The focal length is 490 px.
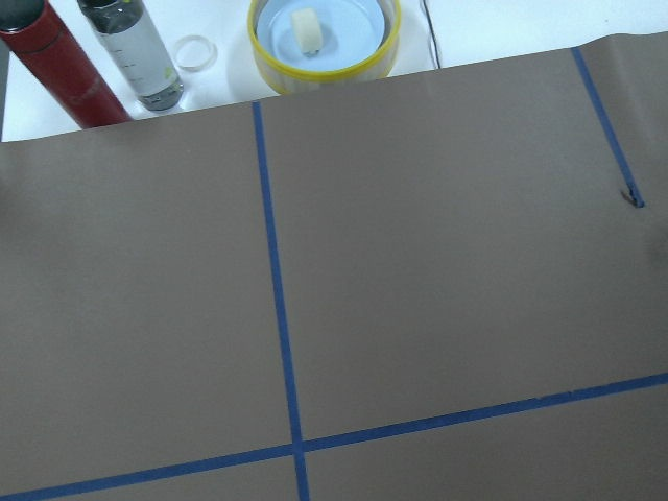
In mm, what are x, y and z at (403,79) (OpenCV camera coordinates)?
(76, -190, 533)

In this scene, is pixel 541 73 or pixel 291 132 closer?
pixel 291 132

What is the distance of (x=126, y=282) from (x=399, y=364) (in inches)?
10.32

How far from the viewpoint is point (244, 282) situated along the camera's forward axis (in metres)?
0.457

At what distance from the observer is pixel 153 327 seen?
0.439m

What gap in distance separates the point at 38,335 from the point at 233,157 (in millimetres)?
242

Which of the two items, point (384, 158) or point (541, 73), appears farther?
point (541, 73)

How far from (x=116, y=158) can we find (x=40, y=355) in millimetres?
198

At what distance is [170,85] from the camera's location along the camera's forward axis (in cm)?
53.3

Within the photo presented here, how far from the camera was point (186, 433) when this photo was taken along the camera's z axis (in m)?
0.417

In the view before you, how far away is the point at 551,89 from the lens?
544 millimetres

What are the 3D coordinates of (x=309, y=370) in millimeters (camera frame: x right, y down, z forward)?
(-23, 105, 439)

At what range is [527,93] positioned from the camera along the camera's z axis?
53.7 cm

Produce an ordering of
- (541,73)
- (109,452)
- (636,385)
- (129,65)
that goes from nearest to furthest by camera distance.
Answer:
(109,452) < (636,385) < (129,65) < (541,73)

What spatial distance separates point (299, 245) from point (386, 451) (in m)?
0.203

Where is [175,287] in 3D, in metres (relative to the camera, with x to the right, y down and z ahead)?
(-0.147, 0.032, 0.451)

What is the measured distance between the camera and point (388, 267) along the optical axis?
1.545 feet

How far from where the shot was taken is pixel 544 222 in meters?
0.496

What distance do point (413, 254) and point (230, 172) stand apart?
0.200 meters

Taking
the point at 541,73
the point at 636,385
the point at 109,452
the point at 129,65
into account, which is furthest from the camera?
the point at 541,73

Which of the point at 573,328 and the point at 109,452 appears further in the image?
the point at 573,328

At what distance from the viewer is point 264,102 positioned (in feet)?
1.680

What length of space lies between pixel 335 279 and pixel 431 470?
0.189 m
